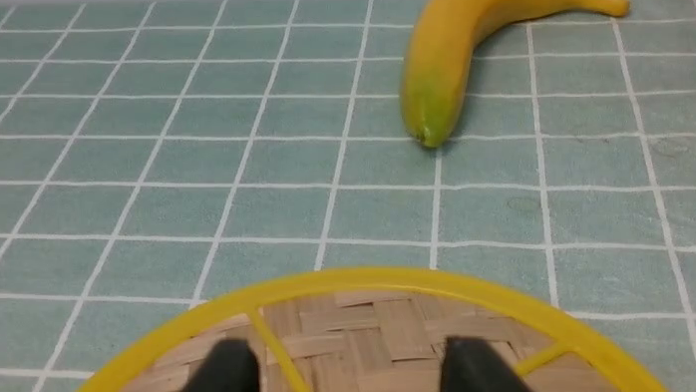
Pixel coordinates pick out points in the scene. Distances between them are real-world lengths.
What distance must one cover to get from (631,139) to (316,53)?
0.166 meters

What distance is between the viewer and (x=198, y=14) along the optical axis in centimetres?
50.9

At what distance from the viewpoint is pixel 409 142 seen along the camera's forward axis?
1.311 feet

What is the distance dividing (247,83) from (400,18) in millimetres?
99

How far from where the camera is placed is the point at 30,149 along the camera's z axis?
1.346 feet

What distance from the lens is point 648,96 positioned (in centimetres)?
41.7

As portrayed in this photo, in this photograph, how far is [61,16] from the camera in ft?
1.690

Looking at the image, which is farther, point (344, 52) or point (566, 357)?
point (344, 52)

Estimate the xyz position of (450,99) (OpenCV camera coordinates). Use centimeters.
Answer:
(4.4, -4.2, 39.2)

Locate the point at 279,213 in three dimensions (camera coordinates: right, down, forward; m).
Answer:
(-0.028, 0.007, 0.364)

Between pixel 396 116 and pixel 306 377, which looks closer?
pixel 306 377

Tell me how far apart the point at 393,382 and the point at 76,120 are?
0.741 ft

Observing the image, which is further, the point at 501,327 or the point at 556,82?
the point at 556,82

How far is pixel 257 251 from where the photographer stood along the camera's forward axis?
0.347 meters

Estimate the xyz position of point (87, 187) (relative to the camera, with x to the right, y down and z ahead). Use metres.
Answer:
(-0.112, -0.004, 0.385)

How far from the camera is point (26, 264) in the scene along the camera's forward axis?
13.69 inches

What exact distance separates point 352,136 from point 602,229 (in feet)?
0.391

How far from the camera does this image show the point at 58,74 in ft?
1.522

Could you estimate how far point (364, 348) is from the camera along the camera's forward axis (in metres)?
0.292

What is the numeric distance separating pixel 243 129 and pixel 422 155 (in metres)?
0.085

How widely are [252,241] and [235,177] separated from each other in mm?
45
